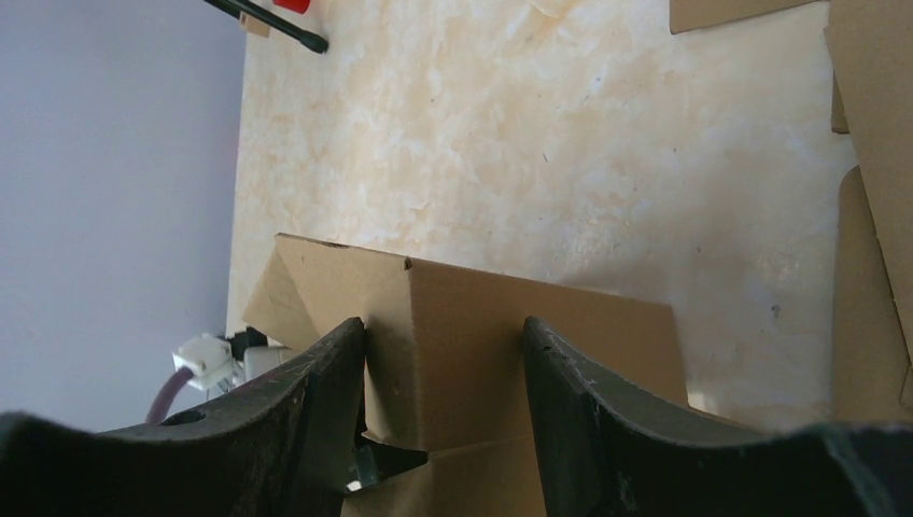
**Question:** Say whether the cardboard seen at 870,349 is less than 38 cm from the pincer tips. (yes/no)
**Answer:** yes

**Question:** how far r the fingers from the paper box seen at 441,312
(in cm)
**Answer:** 1.9

